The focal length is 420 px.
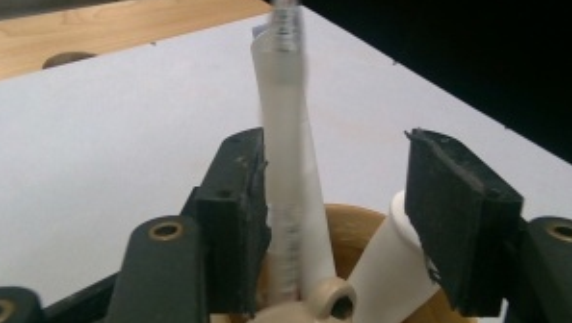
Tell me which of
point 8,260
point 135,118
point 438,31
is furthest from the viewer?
point 438,31

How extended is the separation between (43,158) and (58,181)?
1.9 centimetres

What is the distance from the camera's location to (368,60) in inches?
15.87

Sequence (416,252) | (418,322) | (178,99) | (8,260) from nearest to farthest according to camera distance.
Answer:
(416,252)
(418,322)
(8,260)
(178,99)

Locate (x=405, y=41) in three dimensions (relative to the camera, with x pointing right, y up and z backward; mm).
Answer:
(265, 266, -916)

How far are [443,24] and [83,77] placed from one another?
29.69 inches

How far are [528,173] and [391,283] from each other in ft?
0.893

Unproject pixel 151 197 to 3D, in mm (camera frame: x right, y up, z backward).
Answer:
(-71, -19, -221)

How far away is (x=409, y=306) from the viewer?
4.75 inches

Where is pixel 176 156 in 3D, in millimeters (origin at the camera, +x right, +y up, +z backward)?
(-64, 3, -246)

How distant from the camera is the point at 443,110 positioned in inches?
14.64

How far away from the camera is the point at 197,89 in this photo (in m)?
0.299

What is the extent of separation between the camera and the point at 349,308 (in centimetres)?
7.4

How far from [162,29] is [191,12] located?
0.052 meters

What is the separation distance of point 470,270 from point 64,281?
0.166 meters

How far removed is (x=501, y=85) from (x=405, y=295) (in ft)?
2.572

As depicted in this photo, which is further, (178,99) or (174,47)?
(174,47)

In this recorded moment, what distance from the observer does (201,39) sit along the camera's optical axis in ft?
1.151

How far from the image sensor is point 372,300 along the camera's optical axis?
125 millimetres

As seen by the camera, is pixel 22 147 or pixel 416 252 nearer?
pixel 416 252

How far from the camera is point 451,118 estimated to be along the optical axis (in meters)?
0.367

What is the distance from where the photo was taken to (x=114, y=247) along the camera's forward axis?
195 millimetres

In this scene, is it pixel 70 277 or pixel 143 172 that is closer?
pixel 70 277
